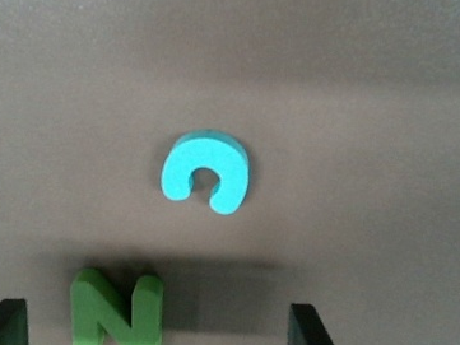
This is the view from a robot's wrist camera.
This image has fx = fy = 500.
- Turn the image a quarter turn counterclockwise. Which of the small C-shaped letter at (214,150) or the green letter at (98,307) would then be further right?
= the green letter
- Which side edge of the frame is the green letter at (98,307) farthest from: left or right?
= right
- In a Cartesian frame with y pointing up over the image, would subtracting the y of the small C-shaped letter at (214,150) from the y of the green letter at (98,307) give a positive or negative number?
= negative
